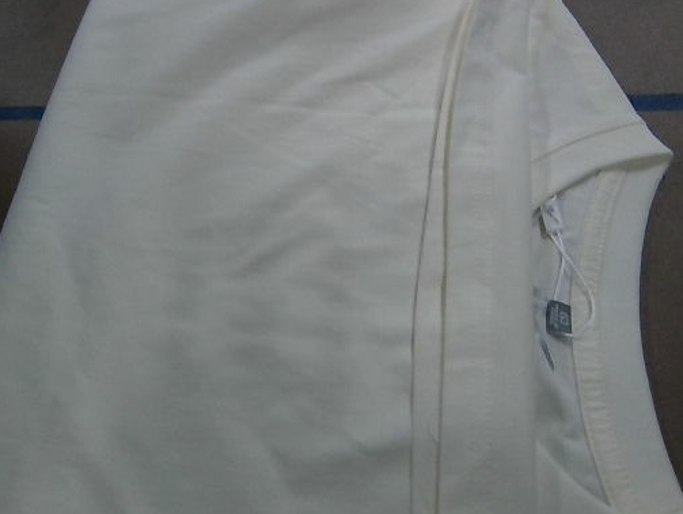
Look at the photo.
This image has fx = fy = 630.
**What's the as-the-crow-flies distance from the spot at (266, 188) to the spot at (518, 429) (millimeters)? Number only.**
166

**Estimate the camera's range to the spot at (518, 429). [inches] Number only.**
10.2

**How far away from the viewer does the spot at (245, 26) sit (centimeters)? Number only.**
37.3

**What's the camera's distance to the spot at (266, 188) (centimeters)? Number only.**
32.4

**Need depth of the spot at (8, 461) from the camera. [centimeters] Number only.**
29.2

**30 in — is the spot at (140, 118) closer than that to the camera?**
yes

